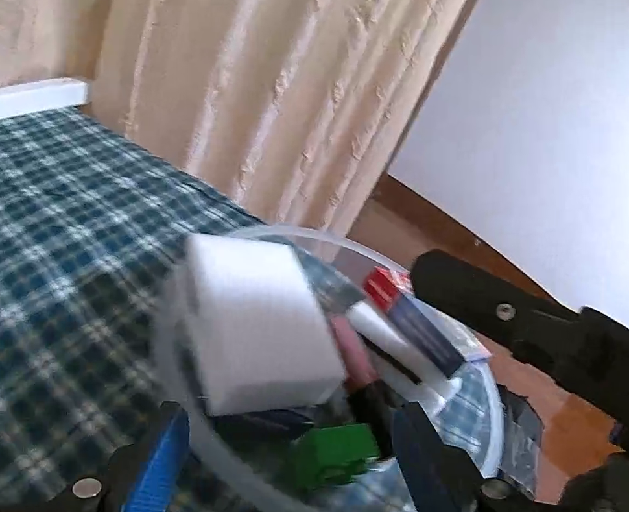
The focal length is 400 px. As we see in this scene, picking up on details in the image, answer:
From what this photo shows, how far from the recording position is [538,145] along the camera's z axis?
6.672ft

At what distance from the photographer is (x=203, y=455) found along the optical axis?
0.139 meters

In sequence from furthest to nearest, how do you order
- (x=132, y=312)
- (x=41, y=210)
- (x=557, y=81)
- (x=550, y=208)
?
1. (x=550, y=208)
2. (x=557, y=81)
3. (x=41, y=210)
4. (x=132, y=312)

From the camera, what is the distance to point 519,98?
198.9cm

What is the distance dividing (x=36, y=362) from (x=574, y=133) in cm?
254.0

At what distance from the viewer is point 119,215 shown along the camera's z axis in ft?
0.914

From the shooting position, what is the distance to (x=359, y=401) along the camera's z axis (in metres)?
0.207

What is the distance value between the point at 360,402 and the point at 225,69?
0.492m

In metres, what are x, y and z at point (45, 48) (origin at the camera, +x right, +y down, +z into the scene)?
(-0.322, -0.272, 0.358)

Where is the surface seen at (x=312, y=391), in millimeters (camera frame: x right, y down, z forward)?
(0, 60, 171)

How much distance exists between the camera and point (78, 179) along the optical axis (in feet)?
0.978

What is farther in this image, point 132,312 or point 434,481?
point 132,312

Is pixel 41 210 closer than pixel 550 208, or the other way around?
pixel 41 210

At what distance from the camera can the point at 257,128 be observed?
0.732 meters

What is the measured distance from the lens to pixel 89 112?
0.430 m

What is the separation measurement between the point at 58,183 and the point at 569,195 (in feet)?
8.210

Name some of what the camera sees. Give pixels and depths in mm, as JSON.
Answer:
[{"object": "green block", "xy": [327, 458], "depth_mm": 160}, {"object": "tiger-picture card box", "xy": [413, 320], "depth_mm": 241}, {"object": "white power strip", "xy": [23, 97], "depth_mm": 343}, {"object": "blurred white foam block", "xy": [256, 326], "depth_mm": 166}]

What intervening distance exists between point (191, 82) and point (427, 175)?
215.4 cm
